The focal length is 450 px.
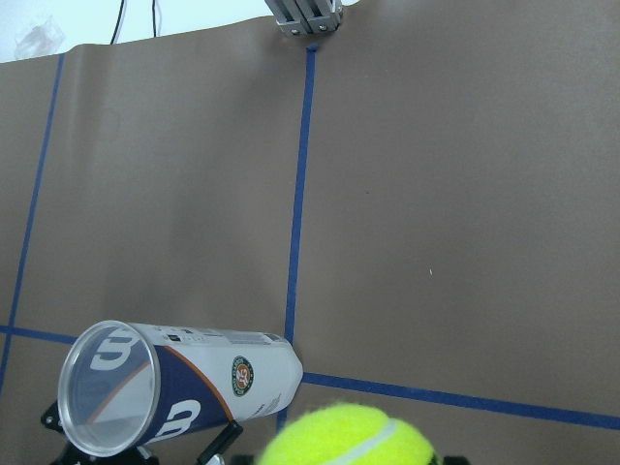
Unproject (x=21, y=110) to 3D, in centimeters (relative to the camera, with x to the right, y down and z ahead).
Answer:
(-42.7, -17.8, 65.9)

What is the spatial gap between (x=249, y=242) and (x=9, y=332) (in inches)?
14.47

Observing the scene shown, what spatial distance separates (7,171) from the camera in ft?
2.12

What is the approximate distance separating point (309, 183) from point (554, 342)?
0.27 m

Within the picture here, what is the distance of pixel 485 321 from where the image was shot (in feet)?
1.28

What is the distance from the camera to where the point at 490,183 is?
40.9cm

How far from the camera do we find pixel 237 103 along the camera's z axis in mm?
524

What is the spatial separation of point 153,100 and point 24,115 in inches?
9.27

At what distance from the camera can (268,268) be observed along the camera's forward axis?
0.47 m

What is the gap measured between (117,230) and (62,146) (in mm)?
166

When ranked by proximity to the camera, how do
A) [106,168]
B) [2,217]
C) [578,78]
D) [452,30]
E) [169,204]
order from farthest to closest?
1. [2,217]
2. [106,168]
3. [169,204]
4. [452,30]
5. [578,78]

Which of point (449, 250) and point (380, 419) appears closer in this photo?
point (380, 419)

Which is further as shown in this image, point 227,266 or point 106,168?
point 106,168

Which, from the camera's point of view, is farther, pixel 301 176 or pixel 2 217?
pixel 2 217

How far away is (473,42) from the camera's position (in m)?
0.44

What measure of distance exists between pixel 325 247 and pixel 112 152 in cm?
32.2

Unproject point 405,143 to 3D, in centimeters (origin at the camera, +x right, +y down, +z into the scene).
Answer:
(9.4, -8.6, 44.4)

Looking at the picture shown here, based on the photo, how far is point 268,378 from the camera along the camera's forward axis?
0.37m

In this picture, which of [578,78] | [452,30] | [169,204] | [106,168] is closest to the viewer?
[578,78]

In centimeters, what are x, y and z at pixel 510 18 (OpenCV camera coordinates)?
(19.2, -20.4, 42.9)

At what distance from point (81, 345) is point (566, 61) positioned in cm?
45.5

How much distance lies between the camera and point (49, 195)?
1.991 feet

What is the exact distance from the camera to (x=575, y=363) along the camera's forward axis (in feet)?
1.18
